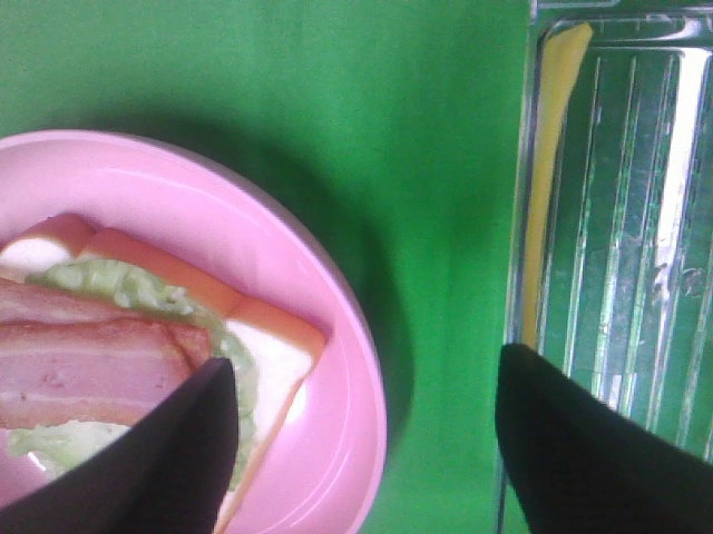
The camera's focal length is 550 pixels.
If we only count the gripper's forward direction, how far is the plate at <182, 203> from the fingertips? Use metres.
0.115 metres
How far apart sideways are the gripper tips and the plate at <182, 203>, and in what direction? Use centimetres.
6.7 centimetres left
